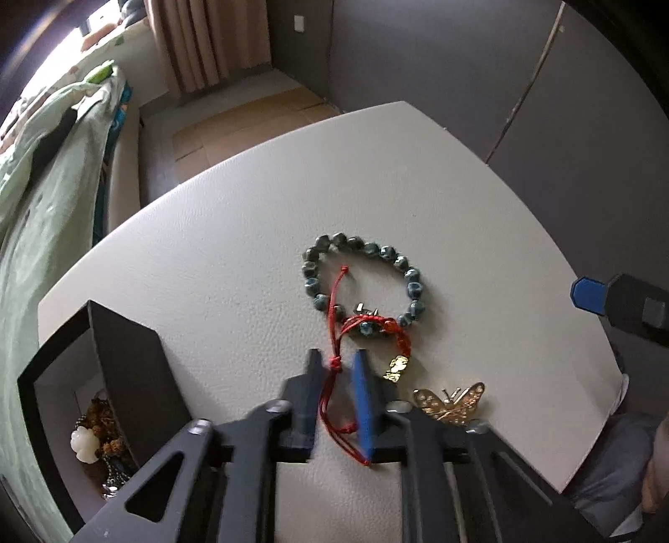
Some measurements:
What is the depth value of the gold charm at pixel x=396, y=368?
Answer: Looks like 11.6 cm.
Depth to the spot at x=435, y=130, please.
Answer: It's roughly 18.8 cm from the lens.
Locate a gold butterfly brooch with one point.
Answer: x=452, y=401
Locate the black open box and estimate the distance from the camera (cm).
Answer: x=121, y=376, 7.0 cm
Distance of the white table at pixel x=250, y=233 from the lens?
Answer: 14.6 cm from the camera.
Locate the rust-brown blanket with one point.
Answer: I don't see any rust-brown blanket in this image.
